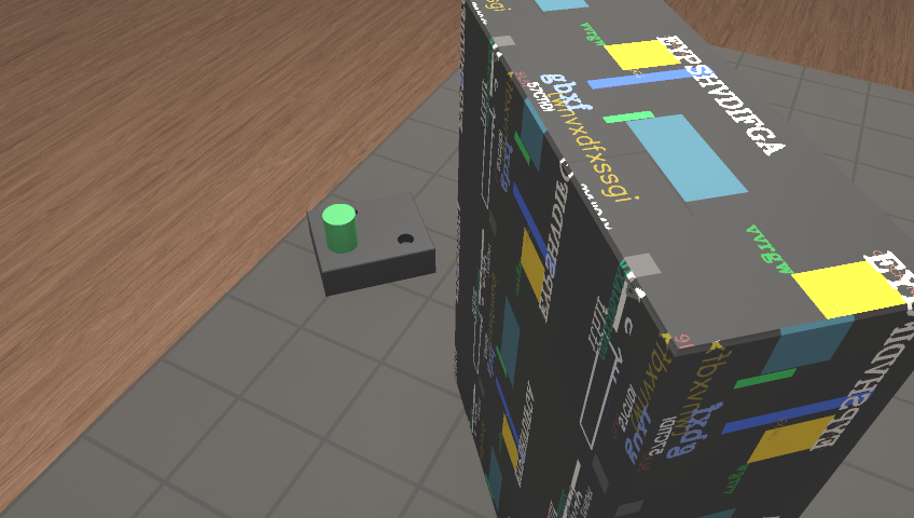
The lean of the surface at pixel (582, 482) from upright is 0°.
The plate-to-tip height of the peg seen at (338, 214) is 2 cm.
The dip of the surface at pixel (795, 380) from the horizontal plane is 90°.
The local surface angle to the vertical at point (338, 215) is 90°.
